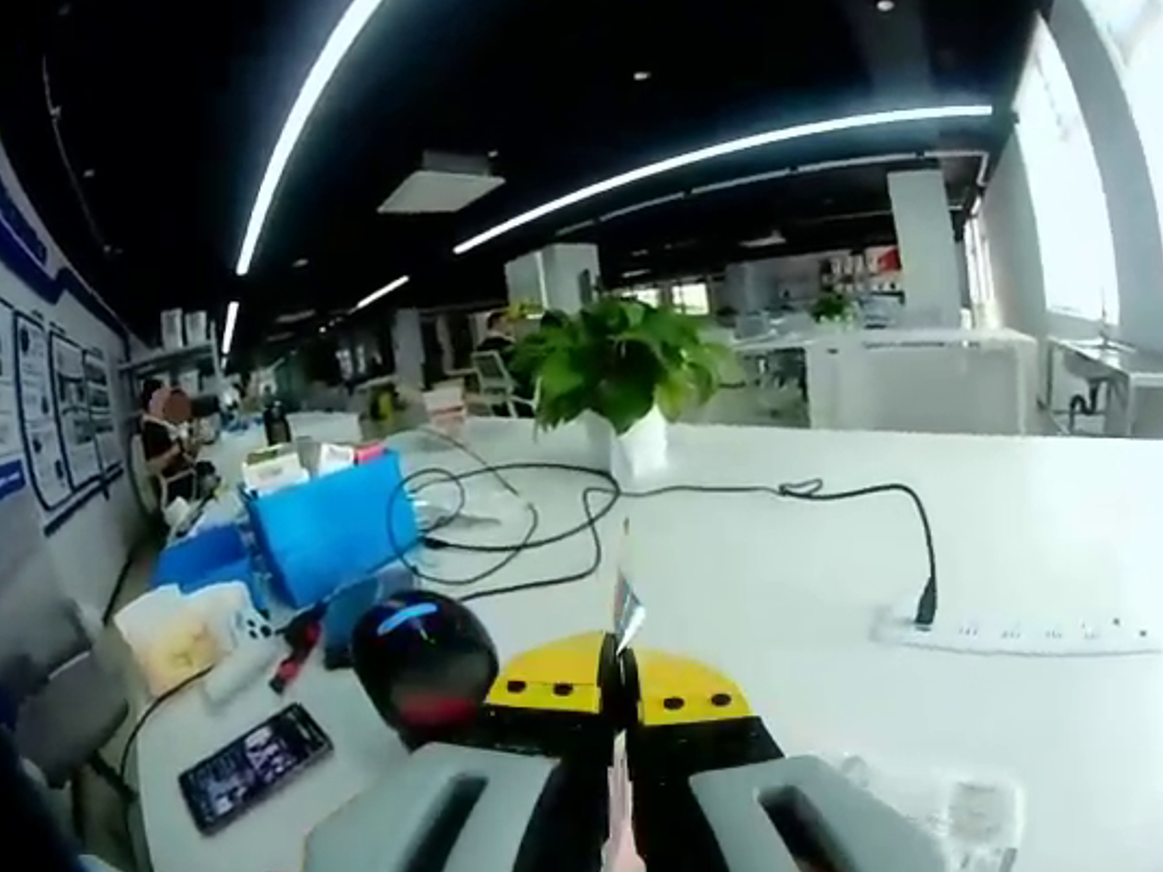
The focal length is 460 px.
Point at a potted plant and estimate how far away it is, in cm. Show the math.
Position in the image: (623, 365)
Edge pixels: (543, 323), (677, 415)
Span in the image = √((677 - 543)² + (415 - 323)²) = 163 px
Physical span ≈ 26.0 cm
Distance from the camera = focal length × physical span / span in the image = 460 × 26.0 / 163 = 73.4 cm
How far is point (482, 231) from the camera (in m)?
4.81
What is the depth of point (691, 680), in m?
0.09
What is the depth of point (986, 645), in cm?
25.4
